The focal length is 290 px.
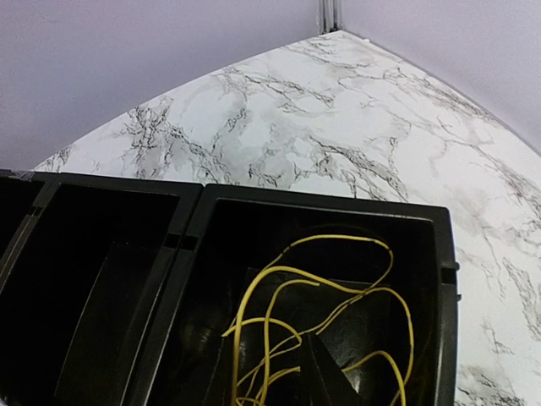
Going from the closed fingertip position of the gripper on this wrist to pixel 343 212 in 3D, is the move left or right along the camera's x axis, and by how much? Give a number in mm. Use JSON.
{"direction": "right", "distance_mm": 34}

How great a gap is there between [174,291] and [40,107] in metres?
0.412

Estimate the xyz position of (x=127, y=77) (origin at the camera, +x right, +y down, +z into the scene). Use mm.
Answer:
(-208, -188, 384)

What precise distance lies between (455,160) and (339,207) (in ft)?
0.607

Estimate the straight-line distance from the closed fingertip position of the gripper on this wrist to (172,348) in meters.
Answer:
0.039

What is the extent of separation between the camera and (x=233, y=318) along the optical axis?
0.566 ft

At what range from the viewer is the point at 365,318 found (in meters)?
0.163

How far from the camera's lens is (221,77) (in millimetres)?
368

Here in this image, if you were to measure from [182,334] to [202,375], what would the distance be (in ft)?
0.153

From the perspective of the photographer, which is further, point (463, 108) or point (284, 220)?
point (463, 108)

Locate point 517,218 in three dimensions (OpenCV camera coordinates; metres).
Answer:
(0.221, 0.016, 0.186)

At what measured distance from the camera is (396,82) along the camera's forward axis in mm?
315

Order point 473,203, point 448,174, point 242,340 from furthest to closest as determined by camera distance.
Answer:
point 448,174 > point 473,203 > point 242,340

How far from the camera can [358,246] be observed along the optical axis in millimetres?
140

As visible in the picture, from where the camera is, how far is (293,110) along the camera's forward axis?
11.83 inches

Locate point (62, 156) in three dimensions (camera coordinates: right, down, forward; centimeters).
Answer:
(-27.2, -6.0, 32.6)

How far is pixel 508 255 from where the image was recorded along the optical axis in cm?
17.0

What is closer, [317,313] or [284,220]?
[284,220]

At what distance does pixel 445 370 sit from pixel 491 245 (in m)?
0.153

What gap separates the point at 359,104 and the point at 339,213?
0.213 metres

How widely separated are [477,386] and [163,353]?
0.186 meters

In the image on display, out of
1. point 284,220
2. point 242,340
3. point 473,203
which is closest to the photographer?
point 284,220

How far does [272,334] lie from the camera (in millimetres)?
164

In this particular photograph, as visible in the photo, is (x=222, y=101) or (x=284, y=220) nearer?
(x=284, y=220)

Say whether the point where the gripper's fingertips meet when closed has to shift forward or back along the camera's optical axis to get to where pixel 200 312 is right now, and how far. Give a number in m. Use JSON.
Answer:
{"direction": "forward", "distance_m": 0.033}

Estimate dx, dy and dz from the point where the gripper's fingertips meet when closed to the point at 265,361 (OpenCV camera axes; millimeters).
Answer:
(0, 36, 50)

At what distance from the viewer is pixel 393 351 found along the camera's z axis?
13.6cm
